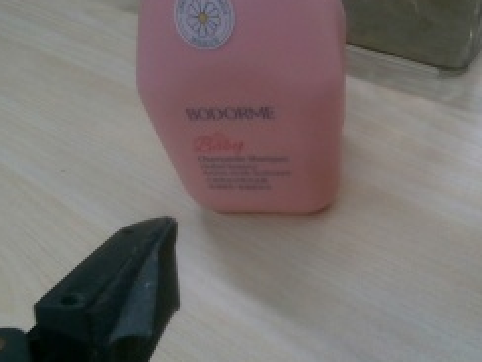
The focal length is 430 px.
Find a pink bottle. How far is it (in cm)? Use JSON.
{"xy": [251, 91], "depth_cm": 13.1}
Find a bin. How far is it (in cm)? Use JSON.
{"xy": [419, 12], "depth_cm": 22.0}
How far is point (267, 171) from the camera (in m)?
0.160
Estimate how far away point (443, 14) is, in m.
0.216
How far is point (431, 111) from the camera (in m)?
0.222
